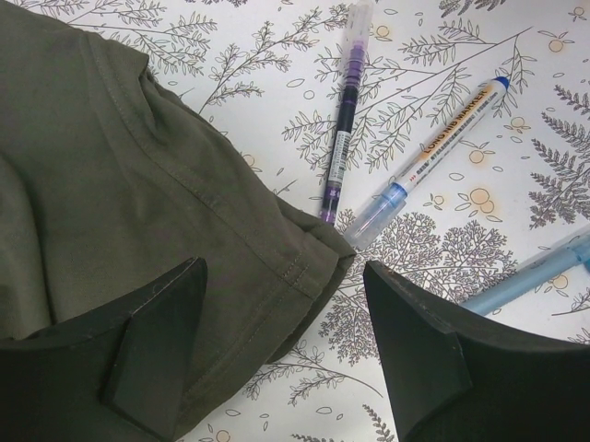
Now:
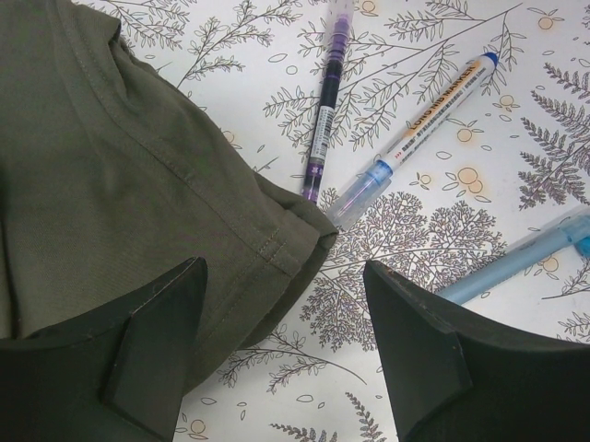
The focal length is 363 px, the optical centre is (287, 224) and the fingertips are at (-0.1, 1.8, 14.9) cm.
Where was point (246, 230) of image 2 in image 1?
[270, 255]
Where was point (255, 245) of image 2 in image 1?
[279, 270]
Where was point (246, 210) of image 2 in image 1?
[270, 236]
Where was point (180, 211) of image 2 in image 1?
[206, 236]
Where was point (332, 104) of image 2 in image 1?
[349, 128]
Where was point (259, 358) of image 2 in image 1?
[280, 372]
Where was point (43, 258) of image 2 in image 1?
[80, 282]
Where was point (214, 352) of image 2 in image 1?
[241, 370]
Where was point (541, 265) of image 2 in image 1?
[551, 283]
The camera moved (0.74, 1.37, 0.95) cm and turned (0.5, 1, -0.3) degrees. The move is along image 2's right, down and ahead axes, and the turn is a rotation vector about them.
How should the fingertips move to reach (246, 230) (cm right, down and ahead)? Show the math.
Same point in image 1: (270, 255)
Lens distortion: small
With the camera's turn undone = (270, 255) rotated by (-0.5, -1, 0.3) degrees = (263, 258)
Shift in y = 258 − 230 = 28 px
Pixels from centre = 258 − 224 = 34 px
Depth = (focal length × move down − pixels from centre × move ahead) / shift = (363 × 1.37 − 34 × 0.95) / 28 = (497.31 − 32.3) / 28 = 465.01 / 28 = 16.6 cm
Right of the camera = (x − centre x) × depth / focal length = (246 − 287) × 16.6 / 363 = -1.9 cm
Down from the camera = (y − centre y) × depth / focal length = (230 − 224) × 16.6 / 363 = 0.3 cm
Offset = (right, down, depth) − fingertips = (-1.9, 0.3, 16.6) − (-0.1, 1.8, 14.9) = (-1.8, -1.5, 1.7) cm
Between the fingers? no
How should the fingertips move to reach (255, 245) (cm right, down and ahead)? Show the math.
Same point in image 1: (279, 270)
Lens distortion: small
With the camera's turn undone = (279, 270) rotated by (-0.5, -1, 0.3) degrees = (272, 273)
Shift in y = 273 − 245 = 28 px
Pixels from centre = 273 − 224 = 49 px
Depth = (focal length × move down − pixels from centre × move ahead) / shift = (363 × 1.37 − 49 × 0.95) / 28 = (497.31 − 46.55) / 28 = 450.76 / 28 = 16.1 cm
Right of the camera = (x − centre x) × depth / focal length = (255 − 287) × 16.1 / 363 = -1.4 cm
Down from the camera = (y − centre y) × depth / focal length = (245 − 224) × 16.1 / 363 = 0.9 cm
Offset = (right, down, depth) − fingertips = (-1.4, 0.9, 16.1) − (-0.1, 1.8, 14.9) = (-1.3, -0.9, 1.2) cm
Between the fingers? maybe
